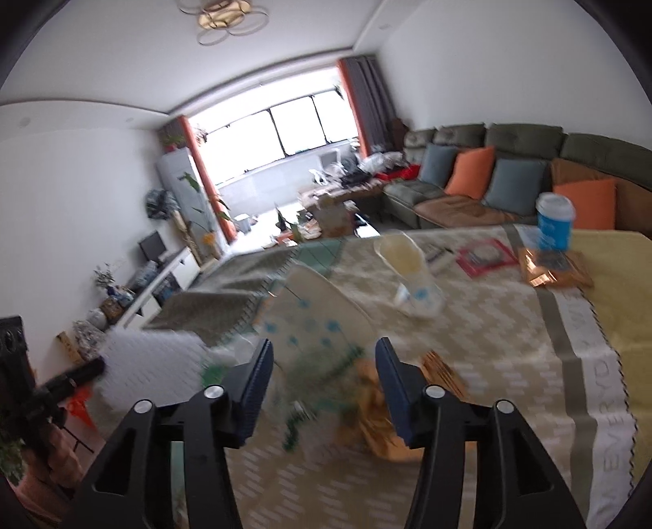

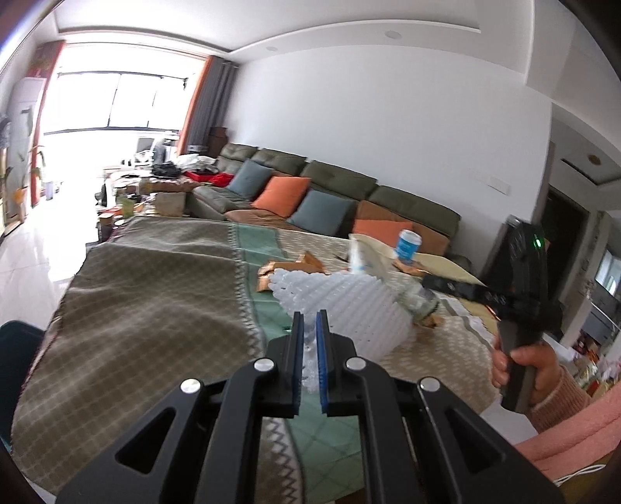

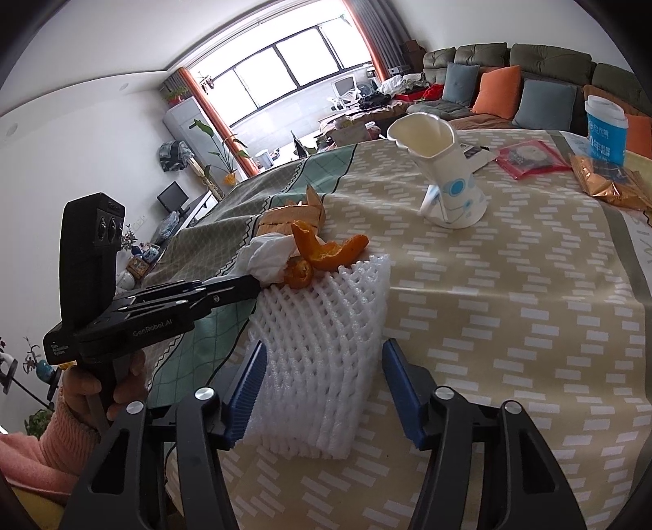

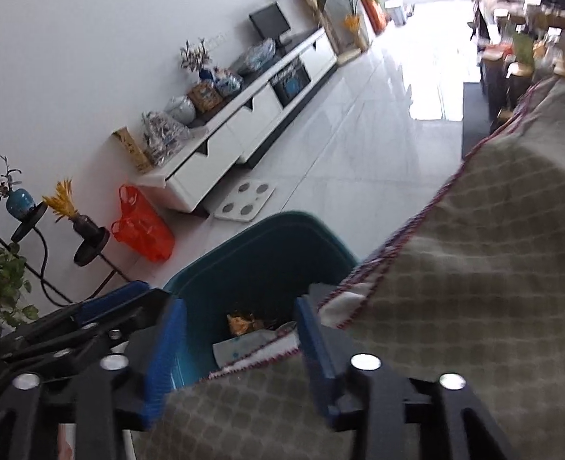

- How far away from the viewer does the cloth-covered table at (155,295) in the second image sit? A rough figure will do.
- approx. 22 cm
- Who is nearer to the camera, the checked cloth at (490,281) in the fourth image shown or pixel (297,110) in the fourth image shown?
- the checked cloth at (490,281) in the fourth image shown
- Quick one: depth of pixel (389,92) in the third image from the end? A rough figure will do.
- approx. 169 cm
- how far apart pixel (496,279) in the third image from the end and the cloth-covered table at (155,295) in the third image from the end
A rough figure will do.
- approx. 180 cm
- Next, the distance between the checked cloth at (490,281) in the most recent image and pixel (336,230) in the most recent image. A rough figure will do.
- approx. 109 cm
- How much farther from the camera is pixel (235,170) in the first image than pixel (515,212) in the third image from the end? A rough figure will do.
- 325 cm
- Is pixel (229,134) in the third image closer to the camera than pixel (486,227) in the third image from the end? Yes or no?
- no
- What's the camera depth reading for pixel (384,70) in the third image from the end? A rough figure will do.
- approx. 165 cm
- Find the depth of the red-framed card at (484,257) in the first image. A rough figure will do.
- approx. 28 cm
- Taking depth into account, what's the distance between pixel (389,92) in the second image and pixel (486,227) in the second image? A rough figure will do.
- approx. 143 cm
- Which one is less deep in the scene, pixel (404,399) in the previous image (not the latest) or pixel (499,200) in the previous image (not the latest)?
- pixel (404,399) in the previous image (not the latest)
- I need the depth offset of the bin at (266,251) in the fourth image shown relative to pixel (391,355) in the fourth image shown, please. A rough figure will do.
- approx. 22 cm
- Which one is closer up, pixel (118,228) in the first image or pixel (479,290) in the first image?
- pixel (479,290) in the first image
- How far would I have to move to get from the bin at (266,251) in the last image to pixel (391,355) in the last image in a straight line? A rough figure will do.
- approx. 23 cm
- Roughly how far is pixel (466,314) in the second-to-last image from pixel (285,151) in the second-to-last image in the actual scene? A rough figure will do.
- approx. 448 cm
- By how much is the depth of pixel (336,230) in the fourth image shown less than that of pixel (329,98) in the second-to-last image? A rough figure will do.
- 222 cm
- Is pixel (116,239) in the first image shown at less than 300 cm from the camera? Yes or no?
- yes
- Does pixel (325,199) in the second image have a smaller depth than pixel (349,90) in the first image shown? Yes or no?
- yes
